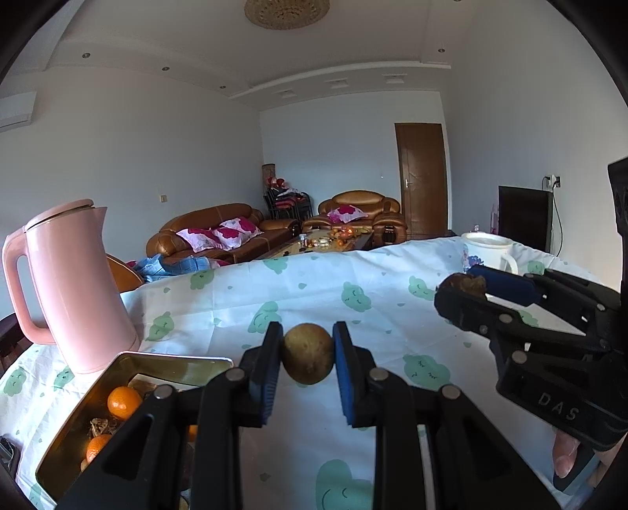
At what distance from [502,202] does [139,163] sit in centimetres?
359.5

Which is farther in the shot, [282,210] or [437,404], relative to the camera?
[282,210]

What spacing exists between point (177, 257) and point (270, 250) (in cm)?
107.6

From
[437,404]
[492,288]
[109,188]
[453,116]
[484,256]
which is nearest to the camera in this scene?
[437,404]

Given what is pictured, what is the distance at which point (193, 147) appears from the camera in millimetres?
2769

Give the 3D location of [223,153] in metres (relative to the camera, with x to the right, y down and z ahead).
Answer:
(-1.334, -1.844, 3.364)

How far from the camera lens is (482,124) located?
6.377 feet

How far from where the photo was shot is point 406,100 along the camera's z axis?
128.85 inches

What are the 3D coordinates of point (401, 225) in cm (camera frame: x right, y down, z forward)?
(131.7, -60.1, 313.8)

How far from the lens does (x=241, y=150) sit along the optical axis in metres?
3.77

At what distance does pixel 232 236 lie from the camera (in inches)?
104.18

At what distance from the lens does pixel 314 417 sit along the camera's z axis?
0.18 meters

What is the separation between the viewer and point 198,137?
110.85 inches

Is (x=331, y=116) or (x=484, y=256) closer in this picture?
(x=484, y=256)

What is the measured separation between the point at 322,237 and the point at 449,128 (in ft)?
10.52

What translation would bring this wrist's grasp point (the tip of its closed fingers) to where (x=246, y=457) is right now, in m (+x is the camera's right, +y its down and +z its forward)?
(-0.048, 0.114, 0.011)

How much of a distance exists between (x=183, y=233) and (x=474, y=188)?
3.75 meters

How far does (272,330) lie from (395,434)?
73 mm

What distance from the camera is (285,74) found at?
2.86m

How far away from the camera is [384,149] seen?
3724 mm

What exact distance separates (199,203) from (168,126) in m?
1.18

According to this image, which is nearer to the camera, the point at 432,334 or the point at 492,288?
the point at 492,288

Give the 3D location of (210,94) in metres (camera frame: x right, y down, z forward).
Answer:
(-1.533, -2.754, 2.840)

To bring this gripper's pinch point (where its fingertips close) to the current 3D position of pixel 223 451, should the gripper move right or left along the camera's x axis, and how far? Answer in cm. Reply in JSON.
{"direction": "left", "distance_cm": 2.1}

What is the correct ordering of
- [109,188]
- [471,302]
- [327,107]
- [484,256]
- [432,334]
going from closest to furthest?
[471,302], [432,334], [484,256], [109,188], [327,107]

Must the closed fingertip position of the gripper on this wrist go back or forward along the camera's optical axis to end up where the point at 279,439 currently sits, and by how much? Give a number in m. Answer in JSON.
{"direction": "forward", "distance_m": 0.029}

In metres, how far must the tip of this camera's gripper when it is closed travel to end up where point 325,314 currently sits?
0.22
